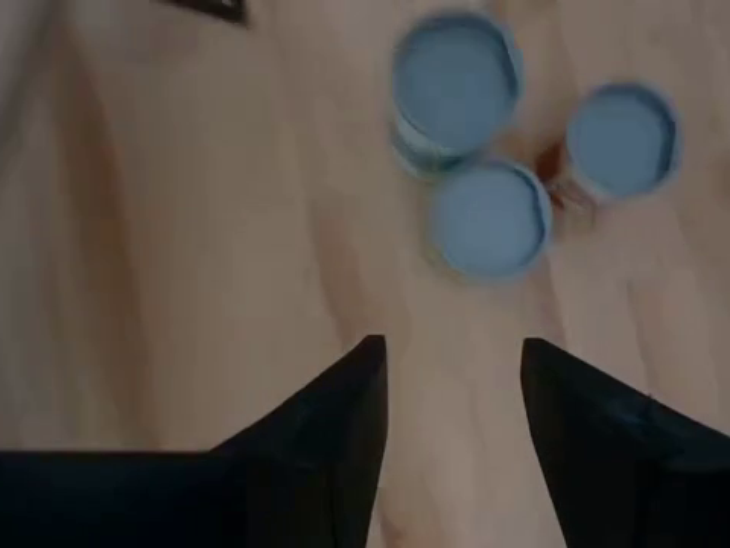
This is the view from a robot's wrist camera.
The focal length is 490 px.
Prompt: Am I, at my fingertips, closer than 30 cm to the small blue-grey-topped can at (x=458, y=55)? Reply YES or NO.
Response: YES

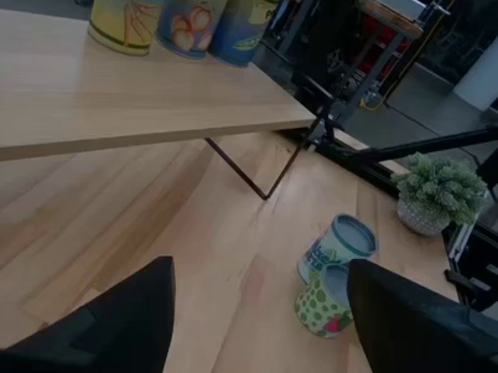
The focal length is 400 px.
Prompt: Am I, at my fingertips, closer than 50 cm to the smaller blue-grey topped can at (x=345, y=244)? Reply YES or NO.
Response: YES

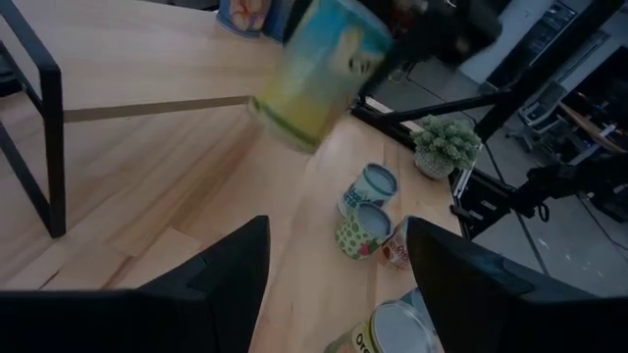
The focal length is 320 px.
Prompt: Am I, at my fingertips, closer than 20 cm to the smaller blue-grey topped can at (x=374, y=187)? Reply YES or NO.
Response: NO

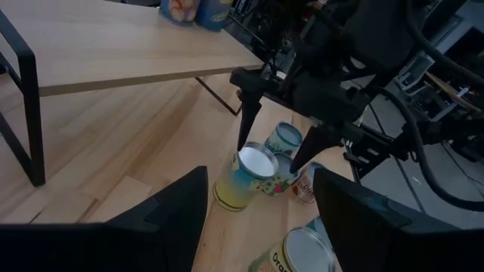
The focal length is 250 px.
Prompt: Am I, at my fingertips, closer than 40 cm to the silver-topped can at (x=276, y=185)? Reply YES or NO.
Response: YES

